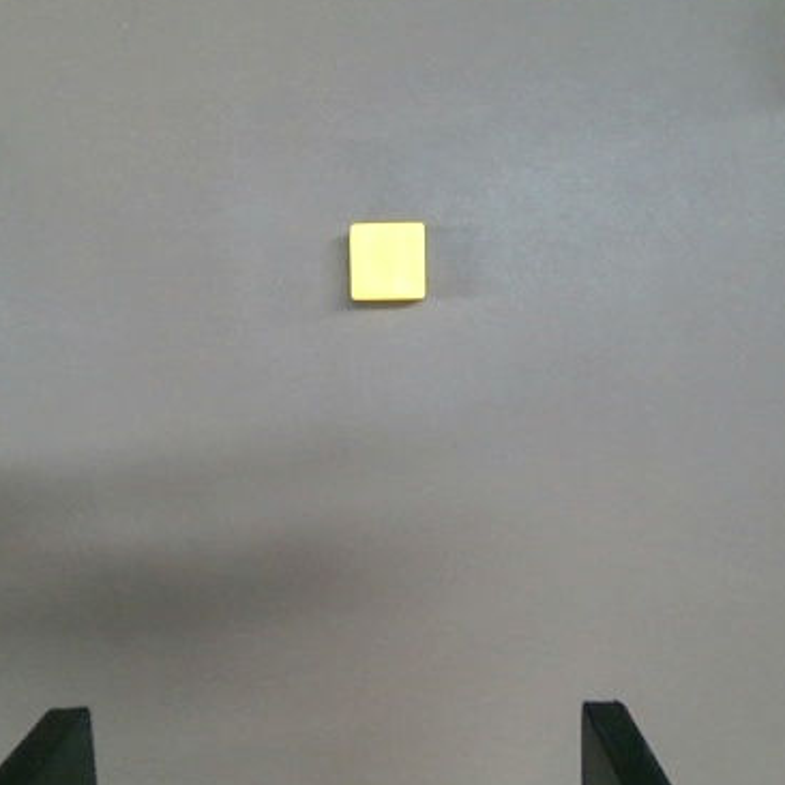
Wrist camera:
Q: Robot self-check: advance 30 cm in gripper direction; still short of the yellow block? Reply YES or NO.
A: YES
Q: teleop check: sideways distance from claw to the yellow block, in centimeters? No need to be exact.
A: Right: 1 cm
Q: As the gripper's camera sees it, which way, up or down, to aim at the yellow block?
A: Up
